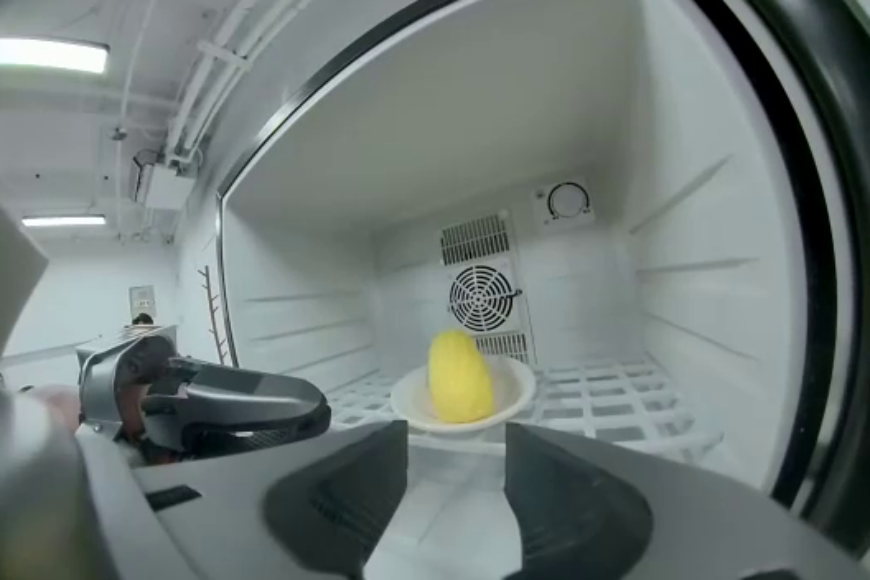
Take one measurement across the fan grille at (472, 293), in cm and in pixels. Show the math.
Physical size ≈ 8.5 cm
Endpoints: (451, 283), (510, 313)
Apparent size = √((510 − 451)² + (313 − 283)²) = 66 px
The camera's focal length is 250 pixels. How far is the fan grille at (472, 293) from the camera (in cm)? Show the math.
Depth = focal length × physical size ÷ apparent size = 250 × 8.5 ÷ 66 = 32.2 cm
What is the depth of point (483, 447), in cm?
13.6
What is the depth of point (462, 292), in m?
0.319
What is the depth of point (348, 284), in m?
0.340
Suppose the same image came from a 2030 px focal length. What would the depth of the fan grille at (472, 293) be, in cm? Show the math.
Depth = focal length × physical size ÷ apparent size = 2030 × 8.5 ÷ 66 = 261.4 cm
